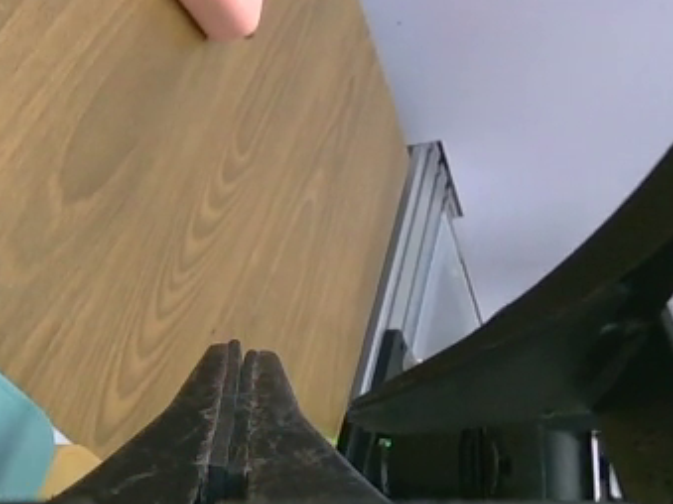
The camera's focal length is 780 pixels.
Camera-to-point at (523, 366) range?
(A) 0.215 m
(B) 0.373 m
A

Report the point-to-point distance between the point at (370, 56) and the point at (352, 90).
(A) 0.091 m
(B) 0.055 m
B

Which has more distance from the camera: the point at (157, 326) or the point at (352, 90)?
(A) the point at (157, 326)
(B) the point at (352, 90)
B

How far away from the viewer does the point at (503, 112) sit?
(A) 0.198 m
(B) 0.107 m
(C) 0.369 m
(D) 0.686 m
D

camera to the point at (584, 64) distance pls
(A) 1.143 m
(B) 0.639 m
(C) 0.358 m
B

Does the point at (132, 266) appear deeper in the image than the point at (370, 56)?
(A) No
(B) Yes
A

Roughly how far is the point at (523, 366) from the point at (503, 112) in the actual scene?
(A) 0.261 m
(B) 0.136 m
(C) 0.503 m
C

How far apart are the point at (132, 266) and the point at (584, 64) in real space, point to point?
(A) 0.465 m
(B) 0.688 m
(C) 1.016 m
A

